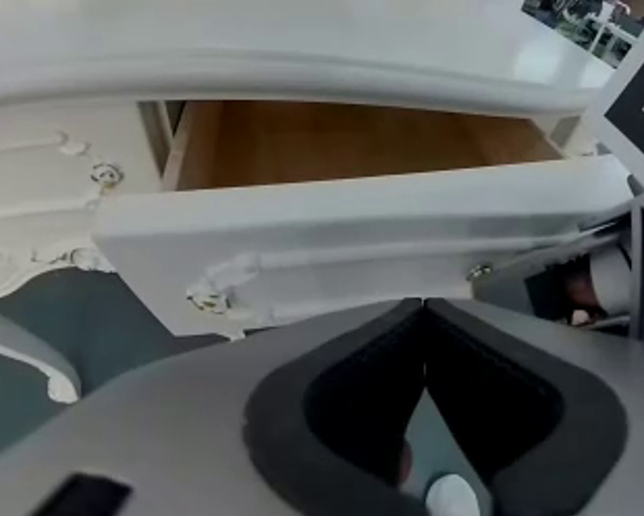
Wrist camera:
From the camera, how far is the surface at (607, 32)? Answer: about 263.3 cm
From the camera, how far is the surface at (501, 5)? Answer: about 34.7 cm
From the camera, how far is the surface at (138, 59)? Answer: about 14.8 cm
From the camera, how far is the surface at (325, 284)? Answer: about 16.7 cm
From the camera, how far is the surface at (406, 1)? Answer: about 25.7 cm
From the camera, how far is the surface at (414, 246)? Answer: about 15.4 cm
